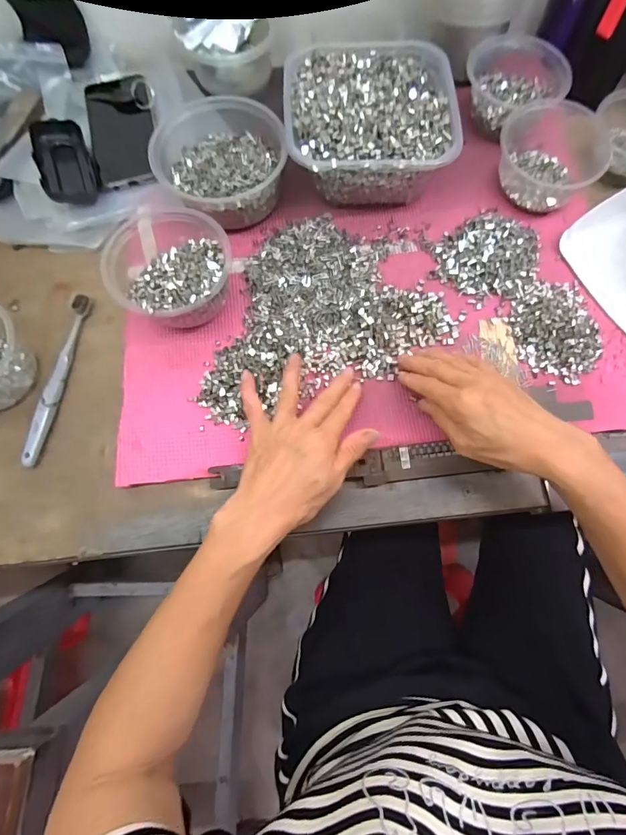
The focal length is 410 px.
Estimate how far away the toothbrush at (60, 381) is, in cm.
40.7
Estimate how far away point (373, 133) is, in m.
0.418
